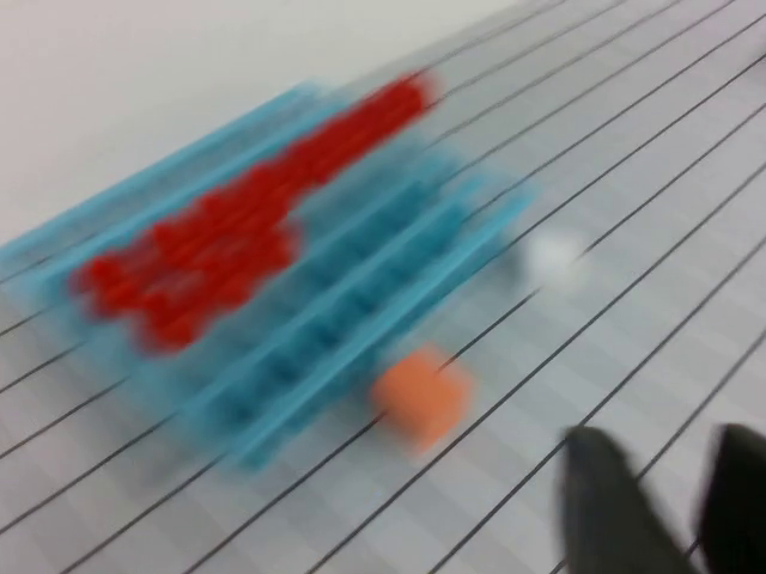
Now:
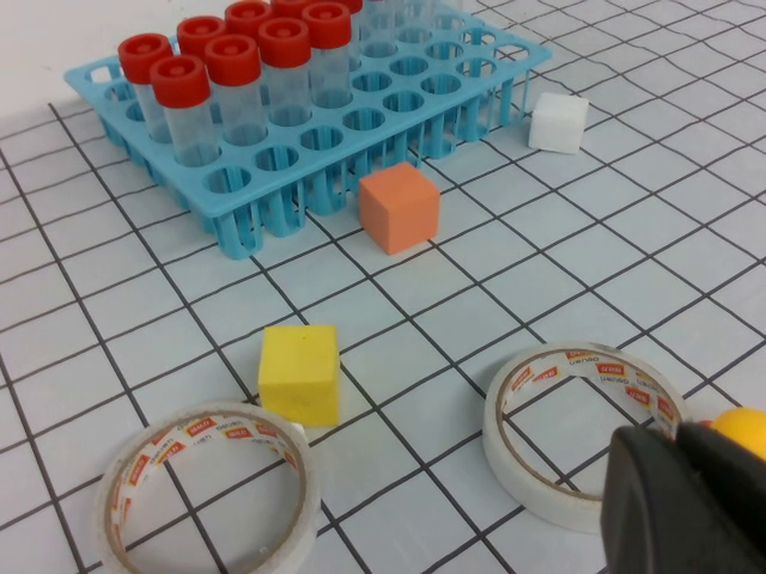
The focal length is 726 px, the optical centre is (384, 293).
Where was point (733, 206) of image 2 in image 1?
[749, 359]
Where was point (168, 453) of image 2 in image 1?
out of view
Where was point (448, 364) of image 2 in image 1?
out of view
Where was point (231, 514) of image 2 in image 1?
out of view
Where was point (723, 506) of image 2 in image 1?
on the gripper
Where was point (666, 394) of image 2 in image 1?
out of view
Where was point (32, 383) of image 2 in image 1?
out of view
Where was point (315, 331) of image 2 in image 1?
out of view
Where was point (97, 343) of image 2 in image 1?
out of view
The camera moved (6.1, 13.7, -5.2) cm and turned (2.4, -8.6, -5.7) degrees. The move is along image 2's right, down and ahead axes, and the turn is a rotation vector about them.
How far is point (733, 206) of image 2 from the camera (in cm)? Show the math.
Same point in image 1: (749, 359)
Lens distortion: small
Corrected for the turn = (749, 359) rotated by (-2.4, 8.6, 5.7) degrees = (889, 443)
Parallax in y = 443 - 206 = 237 px
Pixels from centre = 443 - 293 = 150 px
Depth = (focal length * move down - pixels from centre * move ahead) / parallax = (726 * 13.7 - 150 * (-5.2)) / 237 = (9946.2 - (-780)) / 237 = 10726.2 / 237 = 45.3 cm
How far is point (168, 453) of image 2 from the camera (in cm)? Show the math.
Same point in image 1: out of view, so can't triangulate
Depth ≈ 32.8 cm
